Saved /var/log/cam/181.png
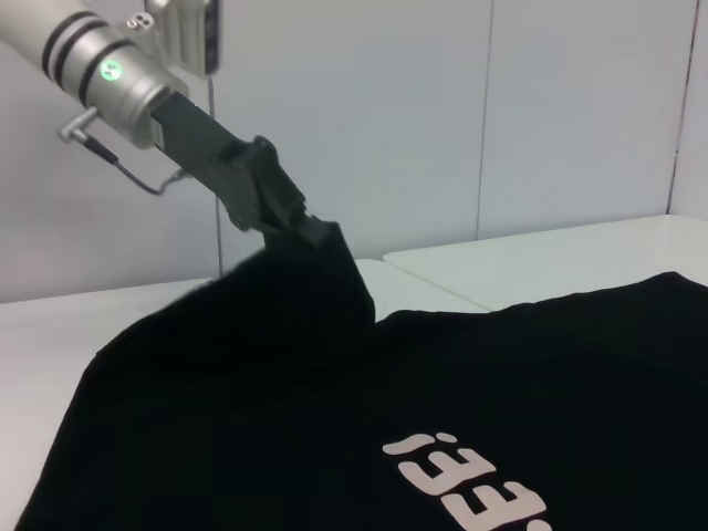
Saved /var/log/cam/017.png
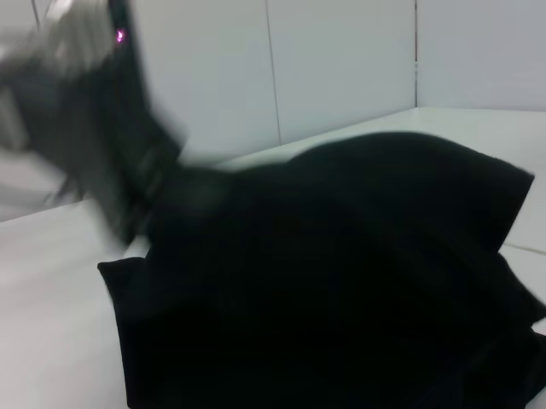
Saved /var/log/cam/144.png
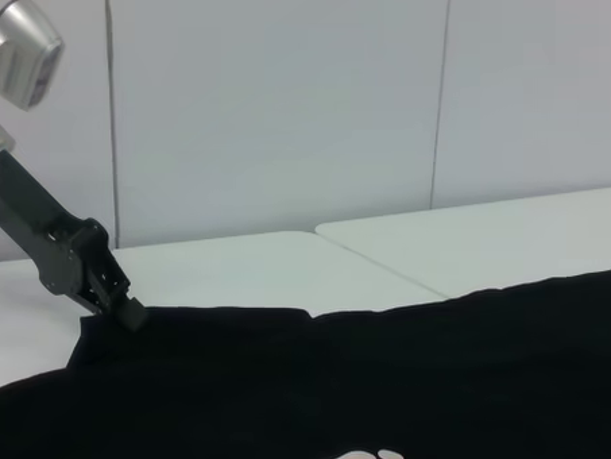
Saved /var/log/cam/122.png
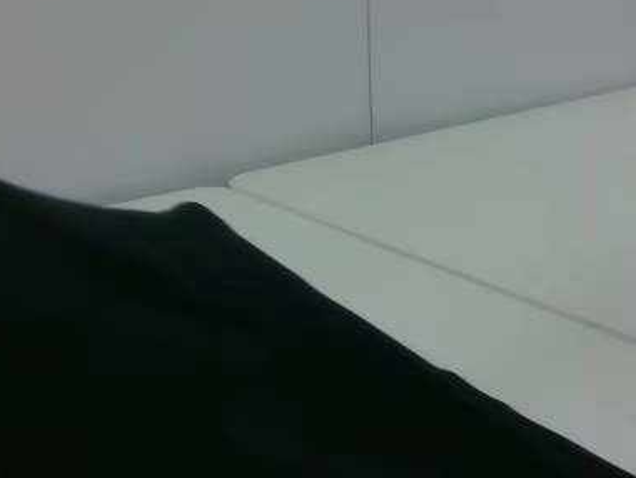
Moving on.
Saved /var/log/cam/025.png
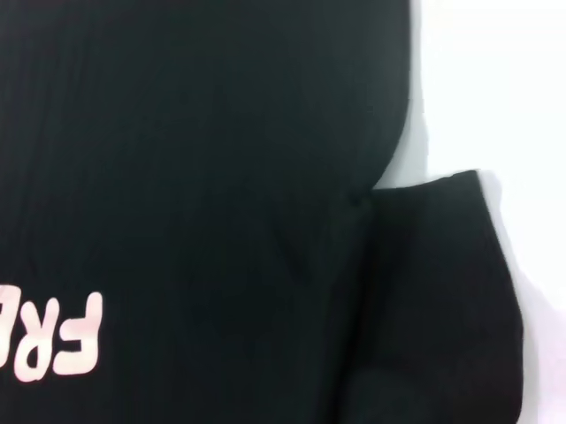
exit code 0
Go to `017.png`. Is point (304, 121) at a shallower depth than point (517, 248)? No.
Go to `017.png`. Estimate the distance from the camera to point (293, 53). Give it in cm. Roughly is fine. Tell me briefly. Around 98 cm.
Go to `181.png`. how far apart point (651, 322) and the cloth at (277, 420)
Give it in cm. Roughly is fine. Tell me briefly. Around 40 cm.
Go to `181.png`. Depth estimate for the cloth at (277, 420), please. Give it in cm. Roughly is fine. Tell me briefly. Looks like 46 cm.
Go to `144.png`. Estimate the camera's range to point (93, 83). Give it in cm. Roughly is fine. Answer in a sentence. I'd estimate 76 cm.
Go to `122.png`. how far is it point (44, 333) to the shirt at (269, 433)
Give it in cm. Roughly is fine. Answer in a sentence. They're about 16 cm apart.
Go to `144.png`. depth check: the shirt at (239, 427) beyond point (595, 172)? No.
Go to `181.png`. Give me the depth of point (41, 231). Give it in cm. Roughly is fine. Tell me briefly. Roughly 72 cm from the viewpoint.
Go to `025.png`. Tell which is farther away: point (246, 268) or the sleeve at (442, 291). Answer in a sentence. I think point (246, 268).
